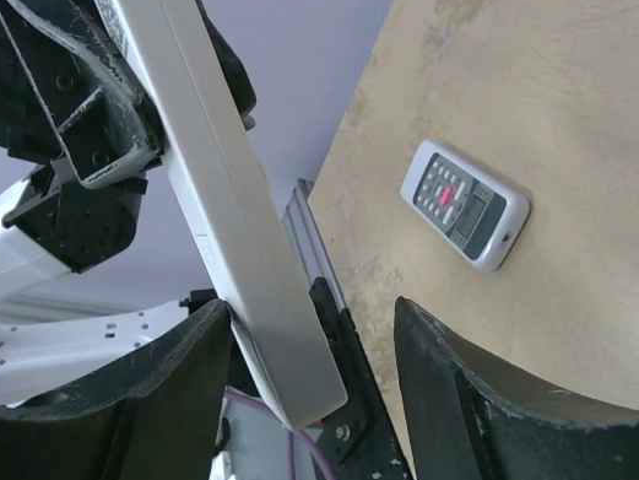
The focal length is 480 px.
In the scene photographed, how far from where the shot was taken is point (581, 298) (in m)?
0.255

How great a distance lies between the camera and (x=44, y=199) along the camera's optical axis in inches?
11.22

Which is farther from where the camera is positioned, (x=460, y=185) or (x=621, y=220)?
(x=460, y=185)

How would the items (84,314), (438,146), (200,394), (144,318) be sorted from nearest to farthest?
(200,394) → (438,146) → (144,318) → (84,314)

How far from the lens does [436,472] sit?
0.097m

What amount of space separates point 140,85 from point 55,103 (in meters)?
0.072

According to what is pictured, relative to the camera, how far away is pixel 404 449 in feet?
1.203

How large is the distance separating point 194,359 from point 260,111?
56.2 cm

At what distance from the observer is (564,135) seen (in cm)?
28.7

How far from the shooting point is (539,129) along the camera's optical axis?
307 millimetres

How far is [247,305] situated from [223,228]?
0.069 ft

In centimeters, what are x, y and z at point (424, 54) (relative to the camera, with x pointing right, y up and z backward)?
(9.9, 17.4, -45.8)

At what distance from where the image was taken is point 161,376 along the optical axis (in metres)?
0.086

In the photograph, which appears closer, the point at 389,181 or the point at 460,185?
the point at 460,185

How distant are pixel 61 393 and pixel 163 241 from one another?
65.7 cm

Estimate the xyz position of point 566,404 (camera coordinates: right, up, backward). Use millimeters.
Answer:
(35, -23, -68)

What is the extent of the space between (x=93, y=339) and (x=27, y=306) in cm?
37.0

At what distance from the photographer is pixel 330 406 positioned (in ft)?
0.443

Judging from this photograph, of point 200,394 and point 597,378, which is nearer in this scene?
point 200,394

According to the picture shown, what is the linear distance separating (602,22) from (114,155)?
0.904ft

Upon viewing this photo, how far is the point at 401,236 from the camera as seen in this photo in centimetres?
43.0

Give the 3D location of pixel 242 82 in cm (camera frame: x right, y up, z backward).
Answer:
(-2.1, 4.2, -12.8)

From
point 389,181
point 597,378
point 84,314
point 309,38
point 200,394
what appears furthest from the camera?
point 84,314
